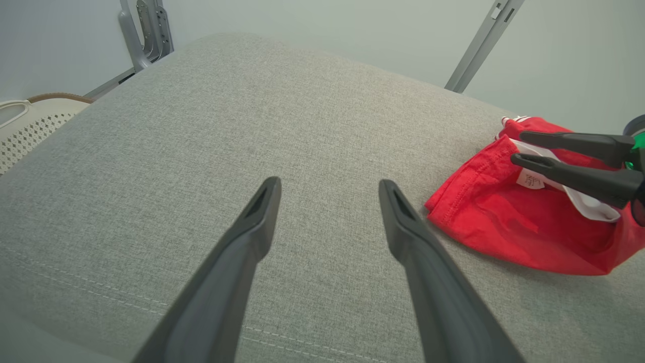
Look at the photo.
Prompt: The crumpled red garment seen at [504, 226] is how far from the camera?
Response: In this image, the depth of the crumpled red garment seen at [504, 226] is roughly 9 inches.

Prompt: From the camera, how far is the point at [362, 207]?
Response: In this image, the depth of the point at [362, 207] is roughly 9 inches.

Prompt: Guess how far the point at [562, 328] is from the lens.
Response: The z-distance from the camera to the point at [562, 328] is 8 inches.

